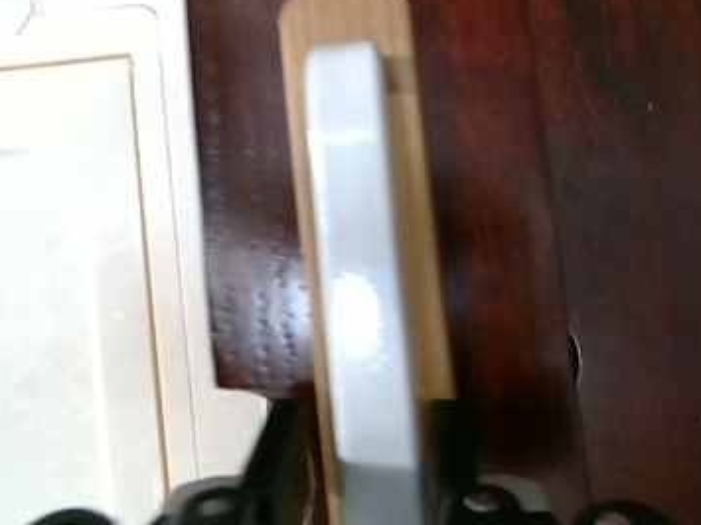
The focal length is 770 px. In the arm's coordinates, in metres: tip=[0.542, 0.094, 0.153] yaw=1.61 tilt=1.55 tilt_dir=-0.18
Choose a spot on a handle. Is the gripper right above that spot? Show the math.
Handle: pixel (366, 326)
Going straight down, the gripper lands at: (502, 386)
Offset right in the picture ≈ -0.021 m
Offset up in the picture ≈ 0.032 m
Picture right, in the arm's axes = (cos(yaw), sin(yaw)) = (cos(1.61), sin(1.61)) = (-0.039, 0.999)
Picture up, in the arm's axes = (-sin(yaw), cos(yaw)) = (-0.999, -0.039)
Move = offset right · picture right + offset up · picture up = -0.021 · (-0.039, 0.999) + 0.032 · (-0.999, -0.039) = (-0.031, -0.022) m
New position = tip + move = (0.542, 0.094) + (-0.031, -0.022) = (0.511, 0.072) m
Distance to move = √((-0.031)² + (-0.022)²) = 0.038 m
Lined up (within 0.02 m)? 0.038 ≥ 0.02, so no
